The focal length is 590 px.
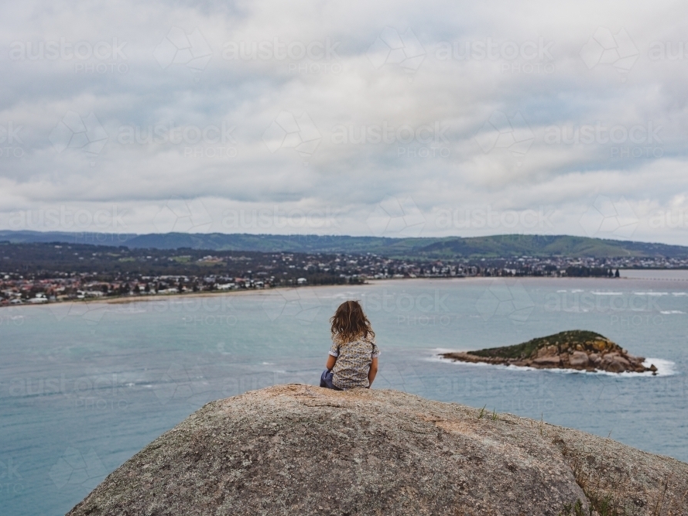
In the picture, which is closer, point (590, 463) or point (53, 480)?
point (590, 463)

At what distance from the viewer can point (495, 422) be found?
8.77 metres

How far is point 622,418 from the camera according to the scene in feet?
160

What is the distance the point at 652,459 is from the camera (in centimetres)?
873

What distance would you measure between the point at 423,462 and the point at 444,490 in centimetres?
44

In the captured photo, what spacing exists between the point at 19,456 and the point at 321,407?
4133 cm

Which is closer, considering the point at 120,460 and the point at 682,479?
the point at 682,479

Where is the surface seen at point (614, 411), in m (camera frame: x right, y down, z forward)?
(23.37, 13.30, 50.94)

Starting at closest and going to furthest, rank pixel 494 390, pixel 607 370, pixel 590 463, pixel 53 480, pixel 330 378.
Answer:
pixel 590 463 → pixel 330 378 → pixel 53 480 → pixel 494 390 → pixel 607 370

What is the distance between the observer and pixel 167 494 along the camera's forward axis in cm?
672

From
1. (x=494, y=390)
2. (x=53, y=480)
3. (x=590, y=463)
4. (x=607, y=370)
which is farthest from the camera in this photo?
(x=607, y=370)

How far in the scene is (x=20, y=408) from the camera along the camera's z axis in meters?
53.2

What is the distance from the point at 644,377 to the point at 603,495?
2583 inches

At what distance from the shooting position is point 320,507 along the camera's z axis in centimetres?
658

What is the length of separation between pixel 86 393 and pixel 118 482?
55.2 metres

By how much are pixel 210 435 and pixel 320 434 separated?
4.59 ft

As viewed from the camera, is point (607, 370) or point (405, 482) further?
point (607, 370)

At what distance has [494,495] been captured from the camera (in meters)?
6.93

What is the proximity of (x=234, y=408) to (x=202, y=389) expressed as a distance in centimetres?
5147

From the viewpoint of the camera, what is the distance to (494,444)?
7.82 m

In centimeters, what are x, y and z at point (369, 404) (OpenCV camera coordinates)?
(37, 212, 852)

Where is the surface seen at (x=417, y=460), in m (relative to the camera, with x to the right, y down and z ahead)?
(0.90, 2.49, 7.23)

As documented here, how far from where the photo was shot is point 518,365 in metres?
72.4
